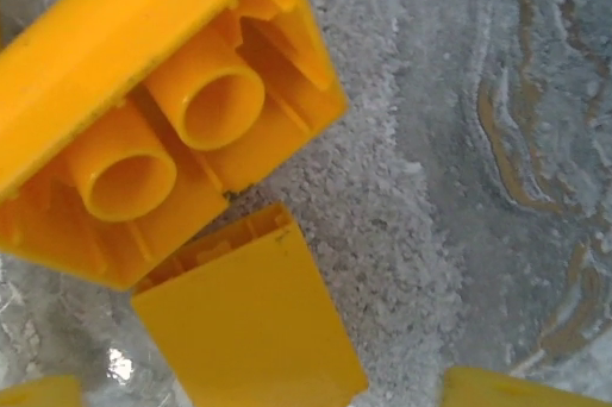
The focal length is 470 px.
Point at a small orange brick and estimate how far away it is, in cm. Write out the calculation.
Position in the image: (248, 335)
Opposite edges: (173, 369), (329, 296)
Size in the image = √((329 - 173)² + (369 - 296)²) = 172 px
Real size ≈ 3.1 cm
Depth = focal length × real size / size in the image = 470 × 3.1 / 172 = 8.5 cm
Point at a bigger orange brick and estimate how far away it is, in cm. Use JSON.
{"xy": [141, 108], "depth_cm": 6.8}
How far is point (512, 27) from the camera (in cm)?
8.8
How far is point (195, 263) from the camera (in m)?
0.084
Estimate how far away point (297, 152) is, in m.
0.090
